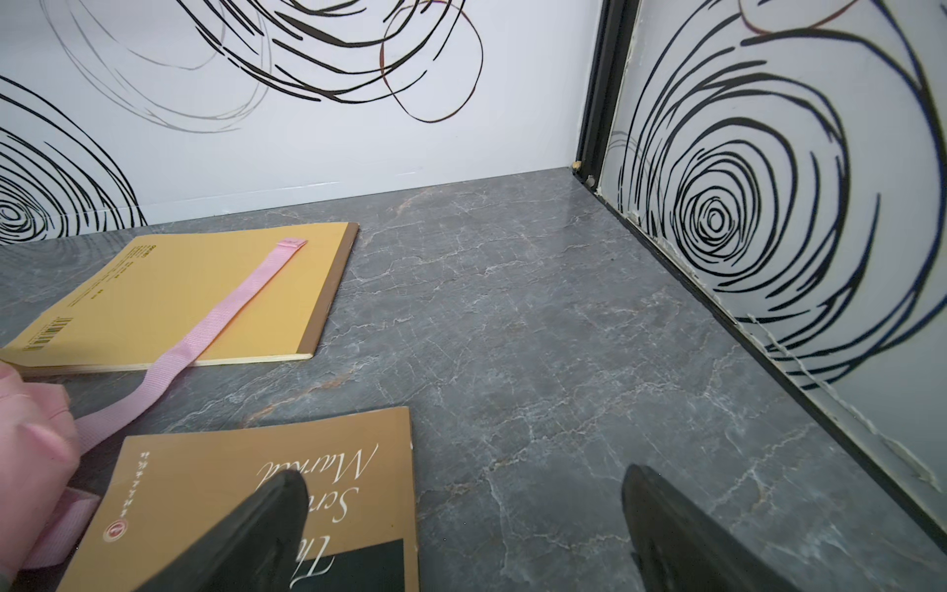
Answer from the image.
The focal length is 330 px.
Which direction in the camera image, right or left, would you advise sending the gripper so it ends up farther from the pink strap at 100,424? Right
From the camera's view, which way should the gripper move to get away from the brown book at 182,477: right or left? Right
